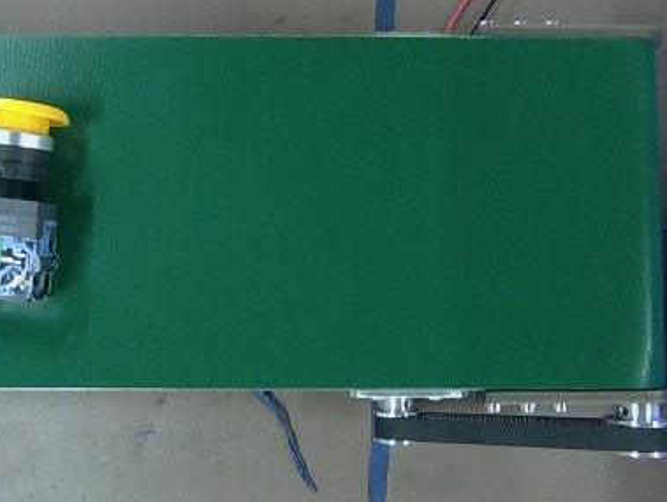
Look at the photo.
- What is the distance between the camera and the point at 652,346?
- ~35.6 cm
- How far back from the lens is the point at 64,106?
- ~34.8 cm
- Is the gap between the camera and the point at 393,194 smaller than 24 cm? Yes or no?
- no
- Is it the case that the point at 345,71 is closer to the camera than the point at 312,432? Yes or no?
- yes
